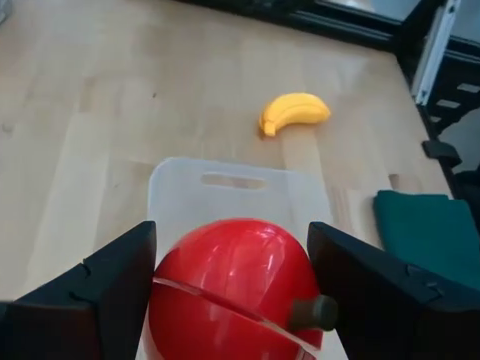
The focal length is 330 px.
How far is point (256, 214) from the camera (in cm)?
31.9
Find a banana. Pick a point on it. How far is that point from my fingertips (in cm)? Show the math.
Where the fingertips would meet: pixel (237, 239), depth ~ 11.0 cm
Banana: pixel (299, 106), depth ~ 37.0 cm
Forward = object depth - fingertip depth = 37.0 - 11.0 = 26.0 cm
Right of the fingertips ~ 9.5 cm
Down from the fingertips ~ -10.7 cm
Straight-line distance = sqrt(forward**2 + right**2 + down**2) = sqrt(26.0**2 + 9.5**2 + (-10.7)**2) = 29.7 cm
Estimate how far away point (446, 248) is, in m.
0.336
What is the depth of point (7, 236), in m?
0.254
